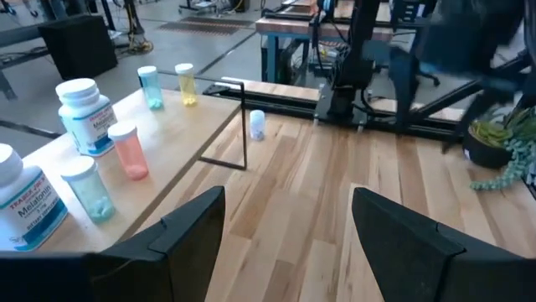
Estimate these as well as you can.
To face the large white bottle near 32,206 head-on, the hand should translate 8.2 in to the left and 2.5 in down.
Horizontally, the small bottle near 79,173 is offset from the gripper to the left.
Moving straight along its axis, the tool tip reaches the level of the small bottle near 79,173 after 4.1 in.
Counting only the direction the gripper points, the pink vial near 121,131 is ahead of the jaw tips by 6.4 in.
In the left-right direction, the pink vial near 121,131 is displaced from the claw by 6.2 in to the left.
